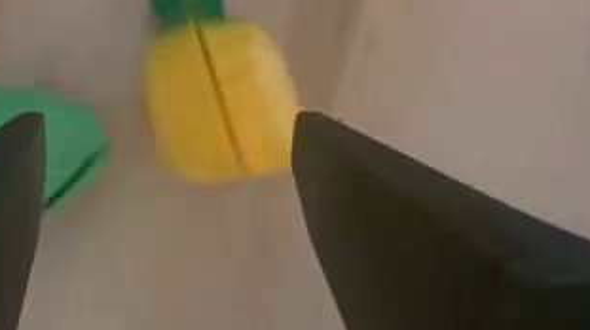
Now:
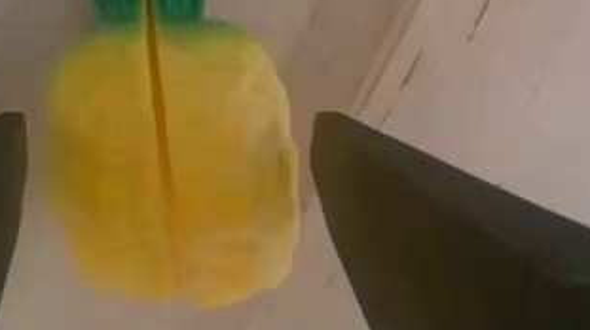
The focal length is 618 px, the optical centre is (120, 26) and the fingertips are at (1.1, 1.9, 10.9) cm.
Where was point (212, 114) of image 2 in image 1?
[243, 65]
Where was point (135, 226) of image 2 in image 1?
[206, 138]
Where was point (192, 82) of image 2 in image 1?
[226, 48]
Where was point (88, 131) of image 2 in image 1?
[168, 88]
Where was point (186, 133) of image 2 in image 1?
[229, 75]
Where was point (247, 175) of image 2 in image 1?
[268, 95]
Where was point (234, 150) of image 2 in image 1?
[257, 82]
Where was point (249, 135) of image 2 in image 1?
[266, 75]
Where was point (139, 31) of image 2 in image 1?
[190, 28]
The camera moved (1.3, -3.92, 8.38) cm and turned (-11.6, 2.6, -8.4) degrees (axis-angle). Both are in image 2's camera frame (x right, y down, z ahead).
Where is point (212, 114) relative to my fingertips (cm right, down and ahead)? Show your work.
Match in image 1: (243, 65)
Lens distortion: small
Corrected for the turn = (243, 65) rotated by (11.6, -2.6, 8.4) degrees = (217, -45)
Parallax in y = -45 - 114 = -159 px
Pixels from centre = -45 - 26 = -71 px
Depth = (focal length * move down - pixels from centre * move ahead) / parallax = (618 * (-3.92) - (-71) * 8.38) / (-159) = (-2422.56 - (-594.98)) / (-159) = -1827.58 / (-159) = 11.5 cm
Right of the camera = (x - centre x) * depth / focal length = (212 - 120) * 11.5 / 618 = 1.7 cm
Down from the camera = (y - centre y) * depth / focal length = (114 - 26) * 11.5 / 618 = 1.6 cm
From the fingertips = (right, down, depth) - fingertips = (1.7, 1.6, 11.5) - (1.1, 1.9, 10.9) = (0.6, -0.3, 0.6) cm
Is that point where the fingertips would close? maybe
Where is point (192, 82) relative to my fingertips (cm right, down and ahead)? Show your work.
Match in image 1: (226, 48)
Lens distortion: small
Corrected for the turn = (226, 48) rotated by (11.6, -2.6, 8.4) degrees = (203, -64)
Parallax in y = -64 - 82 = -146 px
Pixels from centre = -64 - 26 = -90 px
Depth = (focal length * move down - pixels from centre * move ahead) / parallax = (618 * (-3.92) - (-90) * 8.38) / (-146) = (-2422.56 - (-754.2)) / (-146) = -1668.36 / (-146) = 11.4 cm
Right of the camera = (x - centre x) * depth / focal length = (192 - 120) * 11.4 / 618 = 1.3 cm
Down from the camera = (y - centre y) * depth / focal length = (82 - 26) * 11.4 / 618 = 1.0 cm
From the fingertips = (right, down, depth) - fingertips = (1.3, 1.0, 11.4) - (1.1, 1.9, 10.9) = (0.2, -0.9, 0.5) cm
Is that point where the fingertips would close? maybe
